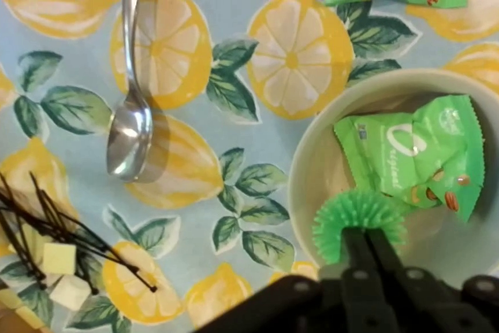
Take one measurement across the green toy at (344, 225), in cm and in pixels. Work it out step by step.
Actual size ≈ 4.0 cm
Edge pixels: (311, 231), (403, 216)
Apparent size = √((403 - 311)² + (231 - 216)²) = 93 px
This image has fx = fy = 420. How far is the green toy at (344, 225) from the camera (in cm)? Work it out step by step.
Distance from the camera = focal length · actual size / apparent size = 420 · 4.0 / 93 = 18.1 cm
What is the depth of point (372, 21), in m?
0.28
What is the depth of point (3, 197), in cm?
33.6
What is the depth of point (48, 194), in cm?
33.2
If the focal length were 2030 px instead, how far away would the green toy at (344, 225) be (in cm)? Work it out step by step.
Distance from the camera = focal length · actual size / apparent size = 2030 · 4.0 / 93 = 87.3 cm
